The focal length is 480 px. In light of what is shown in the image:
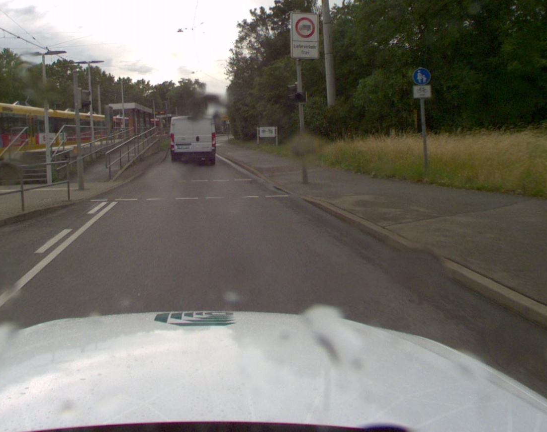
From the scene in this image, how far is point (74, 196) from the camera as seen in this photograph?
10726mm

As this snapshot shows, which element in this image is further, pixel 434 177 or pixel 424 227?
pixel 434 177

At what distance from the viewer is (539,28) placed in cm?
2409

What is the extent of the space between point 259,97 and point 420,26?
12.2 m

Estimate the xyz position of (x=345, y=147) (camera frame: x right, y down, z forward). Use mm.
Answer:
(2411, -2421, 17487)

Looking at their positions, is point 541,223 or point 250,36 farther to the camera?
point 250,36

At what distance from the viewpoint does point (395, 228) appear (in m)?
6.92

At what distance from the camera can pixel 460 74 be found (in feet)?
77.9

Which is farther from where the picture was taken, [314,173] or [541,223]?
[314,173]

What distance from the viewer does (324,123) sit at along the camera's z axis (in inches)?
1125

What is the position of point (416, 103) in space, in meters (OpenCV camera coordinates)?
(7.27, -5.91, 26.37)

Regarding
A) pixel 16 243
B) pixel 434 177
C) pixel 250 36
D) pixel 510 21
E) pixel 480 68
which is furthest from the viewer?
pixel 250 36

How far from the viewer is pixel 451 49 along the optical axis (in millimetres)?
28621

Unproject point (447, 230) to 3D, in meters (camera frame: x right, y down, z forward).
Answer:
(2.12, 0.13, 6.70)

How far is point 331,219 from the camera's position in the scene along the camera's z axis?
8221 millimetres

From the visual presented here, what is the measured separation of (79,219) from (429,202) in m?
6.11

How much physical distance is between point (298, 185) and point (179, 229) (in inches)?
233

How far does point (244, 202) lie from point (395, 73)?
16867 millimetres

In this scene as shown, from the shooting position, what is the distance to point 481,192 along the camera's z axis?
10.3m

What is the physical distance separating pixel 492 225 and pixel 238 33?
37.6 metres

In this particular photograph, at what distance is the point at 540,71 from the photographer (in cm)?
2212

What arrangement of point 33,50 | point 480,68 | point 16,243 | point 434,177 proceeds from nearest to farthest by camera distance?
point 16,243 → point 434,177 → point 33,50 → point 480,68

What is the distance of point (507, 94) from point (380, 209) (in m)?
18.6
